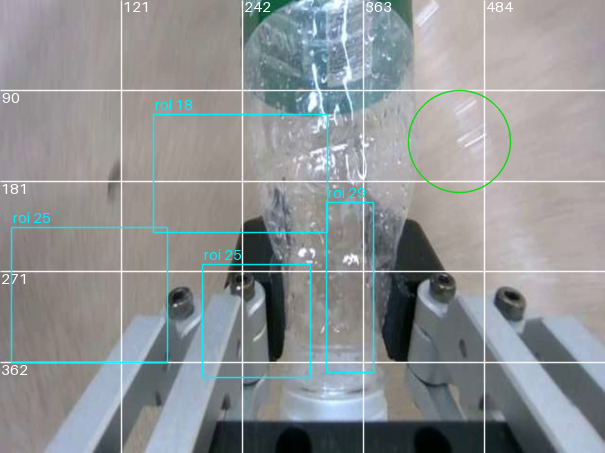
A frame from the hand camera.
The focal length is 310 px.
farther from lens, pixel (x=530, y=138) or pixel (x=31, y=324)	pixel (x=530, y=138)
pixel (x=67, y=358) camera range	177mm
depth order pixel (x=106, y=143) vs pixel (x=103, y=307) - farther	pixel (x=106, y=143)
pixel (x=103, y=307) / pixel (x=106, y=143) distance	90mm
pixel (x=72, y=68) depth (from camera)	237mm
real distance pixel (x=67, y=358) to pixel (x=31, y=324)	29mm
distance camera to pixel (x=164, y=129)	223mm
